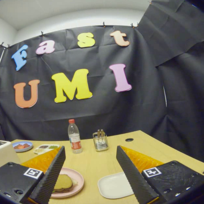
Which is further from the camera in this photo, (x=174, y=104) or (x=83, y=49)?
(x=83, y=49)

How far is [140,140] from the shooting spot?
58.2 centimetres

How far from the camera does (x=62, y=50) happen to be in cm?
92.6

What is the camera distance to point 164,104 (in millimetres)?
891

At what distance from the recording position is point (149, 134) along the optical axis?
0.916 metres

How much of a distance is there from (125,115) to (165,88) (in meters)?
0.491

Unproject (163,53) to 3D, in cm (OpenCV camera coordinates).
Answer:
(58.2, -51.1, 74.8)

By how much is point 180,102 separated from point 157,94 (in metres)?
0.265

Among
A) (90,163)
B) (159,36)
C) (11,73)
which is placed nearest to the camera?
(90,163)

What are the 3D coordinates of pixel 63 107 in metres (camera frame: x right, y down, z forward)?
(-0.352, 0.061, 0.916)

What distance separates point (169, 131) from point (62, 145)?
37.95 inches

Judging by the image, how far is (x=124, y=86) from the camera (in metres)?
0.951

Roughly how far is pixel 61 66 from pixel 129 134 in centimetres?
92.0

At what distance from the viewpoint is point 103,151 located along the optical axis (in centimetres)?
52.9

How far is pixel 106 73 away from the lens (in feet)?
3.129

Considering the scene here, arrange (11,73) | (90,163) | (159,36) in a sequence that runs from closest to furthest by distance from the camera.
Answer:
(90,163)
(159,36)
(11,73)

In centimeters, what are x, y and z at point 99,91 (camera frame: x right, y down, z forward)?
(-2.7, -11.0, 94.7)

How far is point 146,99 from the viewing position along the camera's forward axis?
936 millimetres

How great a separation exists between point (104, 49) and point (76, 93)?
0.598 metres

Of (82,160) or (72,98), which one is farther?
(72,98)

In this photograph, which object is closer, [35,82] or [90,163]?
[90,163]

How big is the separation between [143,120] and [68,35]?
1327 mm

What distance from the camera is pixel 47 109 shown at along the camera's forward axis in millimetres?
893
